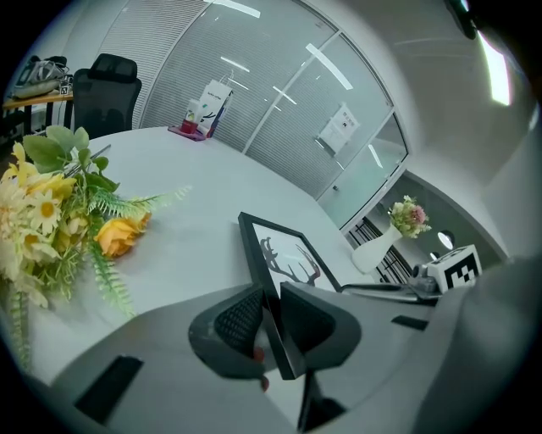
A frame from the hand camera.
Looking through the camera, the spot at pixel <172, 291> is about 9cm away.
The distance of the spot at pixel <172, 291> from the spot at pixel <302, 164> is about 145cm.
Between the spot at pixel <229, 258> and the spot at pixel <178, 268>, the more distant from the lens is the spot at pixel <229, 258>.
